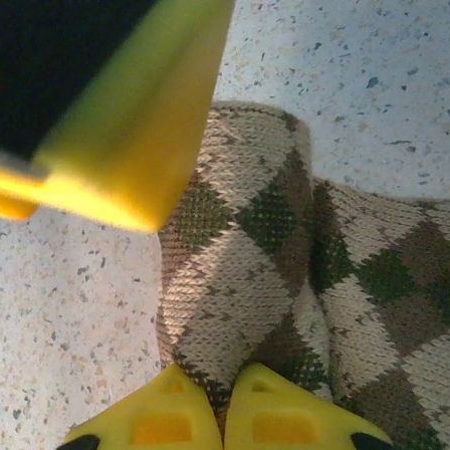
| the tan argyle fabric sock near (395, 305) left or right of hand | right |
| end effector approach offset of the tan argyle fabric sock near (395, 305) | 1.2 centimetres |
